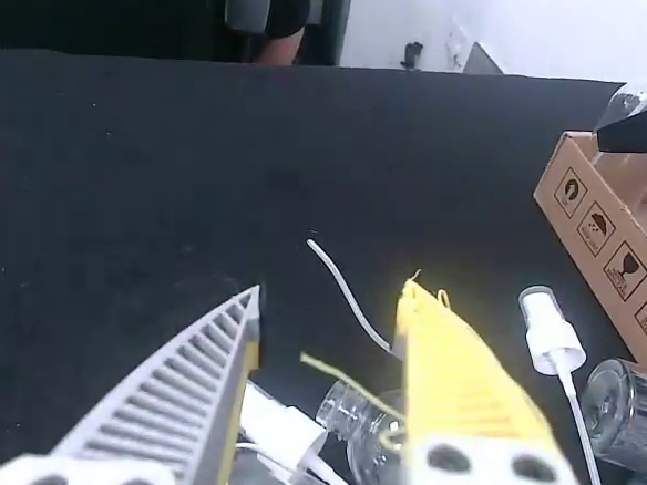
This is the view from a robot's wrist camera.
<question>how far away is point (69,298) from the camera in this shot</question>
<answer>around 25.1 cm</answer>
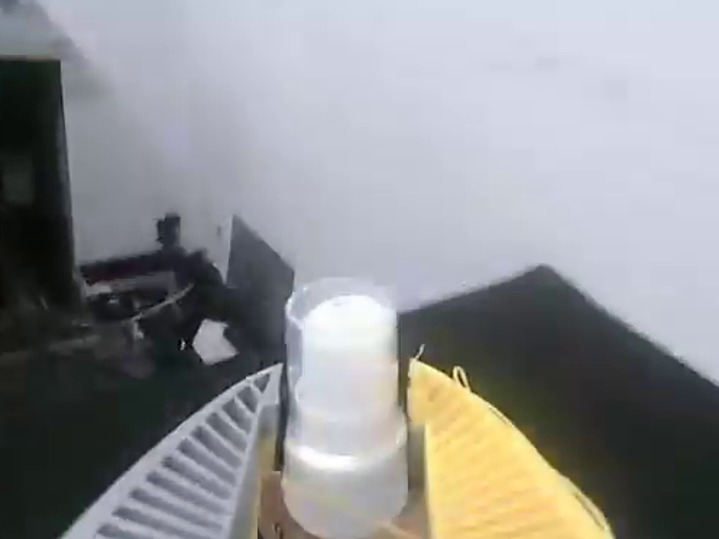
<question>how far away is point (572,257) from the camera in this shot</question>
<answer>around 84.0 cm</answer>
